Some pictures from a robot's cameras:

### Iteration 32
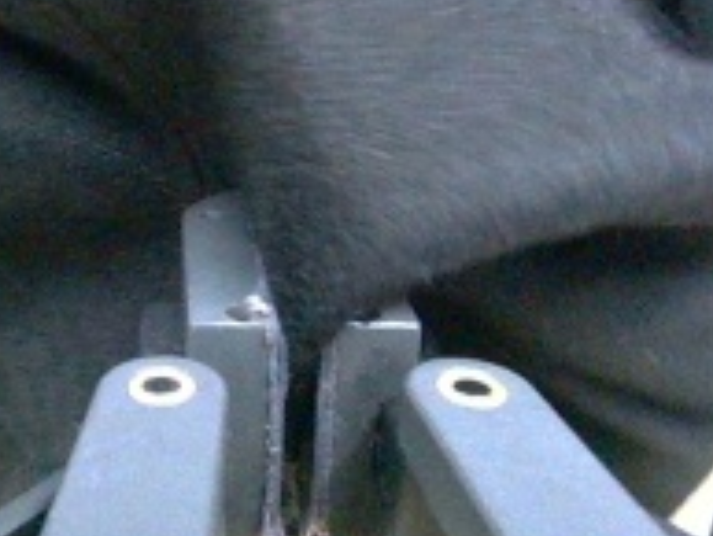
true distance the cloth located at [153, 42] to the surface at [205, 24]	9 mm
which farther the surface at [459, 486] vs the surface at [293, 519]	the surface at [293, 519]
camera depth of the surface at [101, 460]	62 mm
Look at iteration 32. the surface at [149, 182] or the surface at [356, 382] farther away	the surface at [149, 182]

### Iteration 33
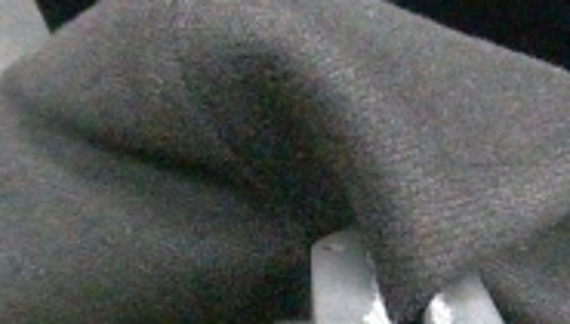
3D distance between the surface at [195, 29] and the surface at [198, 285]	43 mm

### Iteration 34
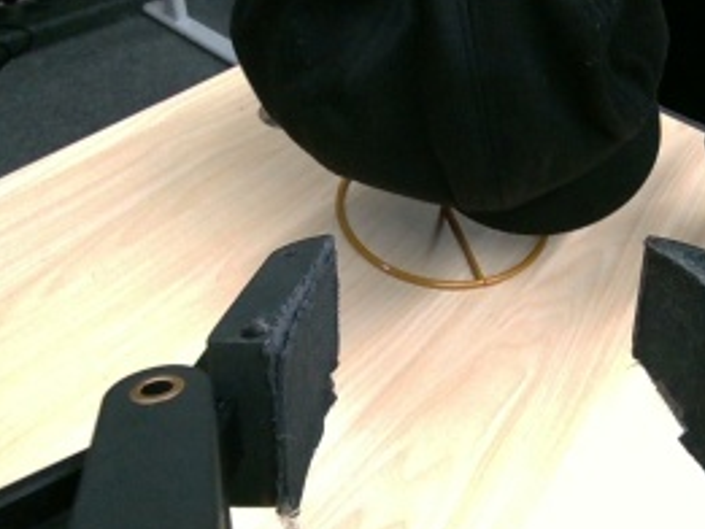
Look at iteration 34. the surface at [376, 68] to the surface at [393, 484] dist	206 mm
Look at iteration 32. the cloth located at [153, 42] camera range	92 mm
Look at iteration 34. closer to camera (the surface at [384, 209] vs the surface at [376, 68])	the surface at [376, 68]
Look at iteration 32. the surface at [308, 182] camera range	85 mm
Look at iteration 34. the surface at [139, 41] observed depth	1801 mm
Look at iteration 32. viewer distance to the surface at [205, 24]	86 mm
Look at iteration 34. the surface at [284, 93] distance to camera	281 mm
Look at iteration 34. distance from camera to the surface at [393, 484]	307 mm
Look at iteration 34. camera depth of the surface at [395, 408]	334 mm
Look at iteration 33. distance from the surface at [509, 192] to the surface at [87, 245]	67 mm
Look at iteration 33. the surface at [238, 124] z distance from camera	97 mm
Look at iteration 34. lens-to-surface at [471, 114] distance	242 mm
